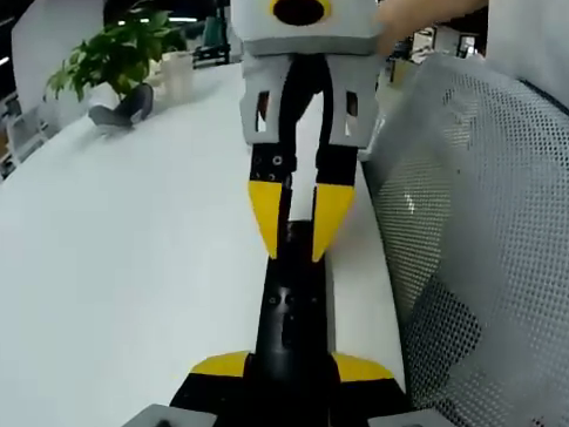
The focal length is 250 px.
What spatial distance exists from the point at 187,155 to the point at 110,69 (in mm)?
399

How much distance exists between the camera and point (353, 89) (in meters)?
0.13

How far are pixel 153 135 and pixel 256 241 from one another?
351mm

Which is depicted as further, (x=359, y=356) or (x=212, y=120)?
(x=212, y=120)

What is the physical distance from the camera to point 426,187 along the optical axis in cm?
19.0

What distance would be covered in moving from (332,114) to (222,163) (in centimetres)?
18.6

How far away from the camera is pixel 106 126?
0.40 metres

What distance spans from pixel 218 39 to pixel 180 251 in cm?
172.5

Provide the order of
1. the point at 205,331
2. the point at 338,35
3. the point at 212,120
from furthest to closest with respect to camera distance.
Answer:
the point at 212,120, the point at 205,331, the point at 338,35

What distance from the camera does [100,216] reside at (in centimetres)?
22.8

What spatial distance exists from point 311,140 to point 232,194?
0.15 meters

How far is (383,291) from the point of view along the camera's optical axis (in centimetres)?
15.1

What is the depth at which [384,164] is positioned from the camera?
251mm

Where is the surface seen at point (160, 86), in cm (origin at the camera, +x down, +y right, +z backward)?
(-33.1, -32.0, -51.8)

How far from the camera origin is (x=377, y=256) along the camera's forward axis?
0.573 ft

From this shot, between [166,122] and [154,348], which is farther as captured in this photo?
[166,122]

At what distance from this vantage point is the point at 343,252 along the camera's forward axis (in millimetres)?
179

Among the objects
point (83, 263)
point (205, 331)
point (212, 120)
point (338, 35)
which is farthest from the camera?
point (212, 120)

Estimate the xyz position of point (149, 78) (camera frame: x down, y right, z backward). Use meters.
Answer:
(-0.352, -0.346, -0.497)

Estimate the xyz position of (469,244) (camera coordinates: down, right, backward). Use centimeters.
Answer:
(2.0, 13.1, -13.9)

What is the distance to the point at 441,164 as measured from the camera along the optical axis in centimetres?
17.7

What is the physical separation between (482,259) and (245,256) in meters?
0.17
